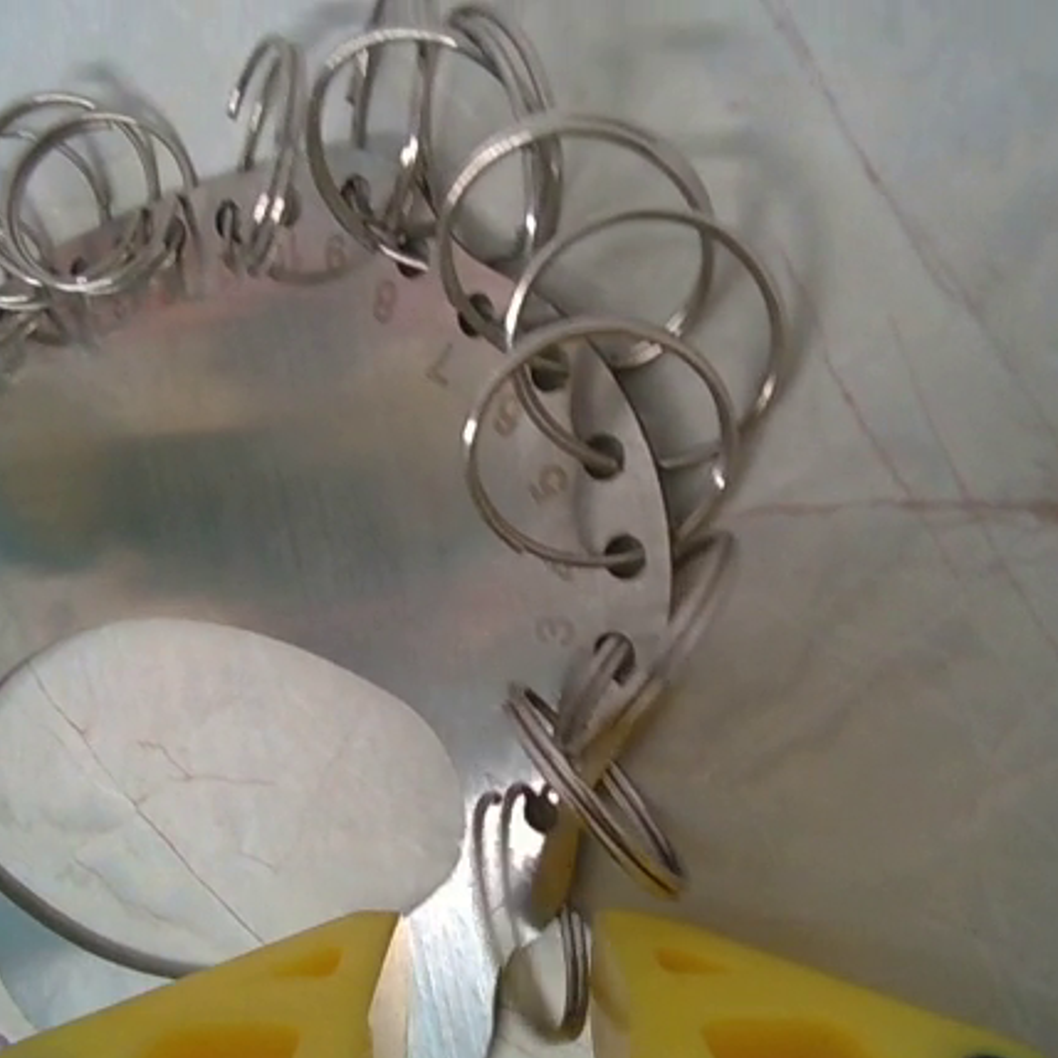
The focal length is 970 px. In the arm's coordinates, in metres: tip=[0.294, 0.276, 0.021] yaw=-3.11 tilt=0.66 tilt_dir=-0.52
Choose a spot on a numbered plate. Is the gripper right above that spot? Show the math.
Numbered plate: pixel (231, 453)
Going straight down, the gripper lands at: (544, 923)
Gap right in the image: about -0.041 m
Gap up in the image: about 0.049 m
Image right, in the arm's axes = (cos(yaw), sin(yaw)) = (cos(-3.11), sin(-3.11)) = (-1.000, -0.032)
Image up, in the arm's axes = (-sin(yaw), cos(yaw)) = (0.032, -1.000)
Move = gap right * image right + gap up * image up = -0.041 * (-1.000, -0.032) + 0.049 * (0.032, -1.000) = (0.043, -0.048) m
Goal = tip + move = (0.294, 0.276) + (0.043, -0.048) = (0.337, 0.228) m
Length of the move = sqrt(0.043^2 + (-0.048)^2) = 0.064 m
Lined up (within 0.02 m)? 0.064 >= 0.02, so no
